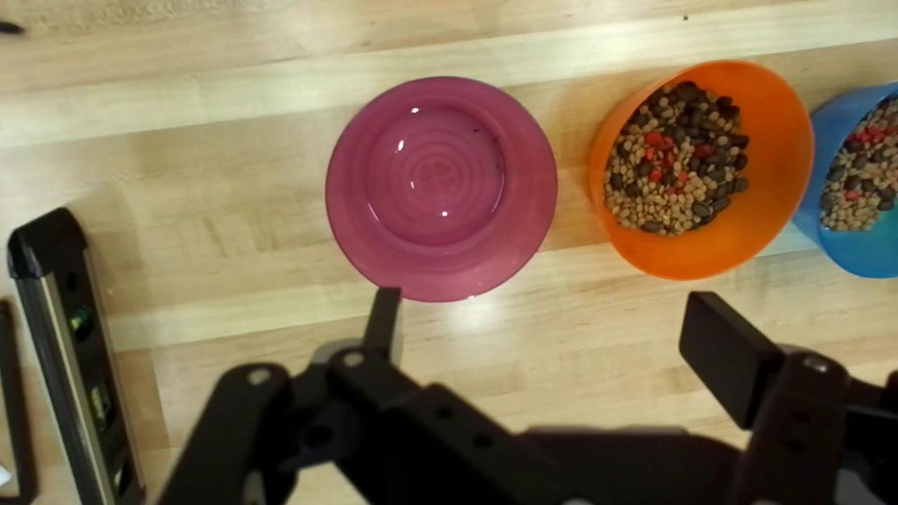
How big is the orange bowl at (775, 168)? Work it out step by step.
Actual size: about 11.3 cm
Edge pixels: (663, 82), (748, 260)
Size in the image = sqrt((748 - 663)^2 + (260 - 82)^2) = 197 px
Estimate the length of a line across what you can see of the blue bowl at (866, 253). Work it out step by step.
Actual size: about 10.6 cm
Edge pixels: (845, 94), (845, 270)
Size in the image = 270 - 94 = 176 px
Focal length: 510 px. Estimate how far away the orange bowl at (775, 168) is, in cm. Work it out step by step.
Distance from the camera = focal length * actual size / size in the image = 510 * 11.3 / 197 = 29.3 cm
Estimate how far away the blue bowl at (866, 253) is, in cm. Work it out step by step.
Distance from the camera = focal length * actual size / size in the image = 510 * 10.6 / 176 = 30.7 cm
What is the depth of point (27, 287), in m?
0.261
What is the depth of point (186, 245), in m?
0.307
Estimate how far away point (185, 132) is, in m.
0.284
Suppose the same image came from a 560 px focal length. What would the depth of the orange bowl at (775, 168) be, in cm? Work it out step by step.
Distance from the camera = focal length * actual size / size in the image = 560 * 11.3 / 197 = 32.1 cm
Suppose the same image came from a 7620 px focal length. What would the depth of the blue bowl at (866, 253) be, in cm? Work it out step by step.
Distance from the camera = focal length * actual size / size in the image = 7620 * 10.6 / 176 = 458.9 cm
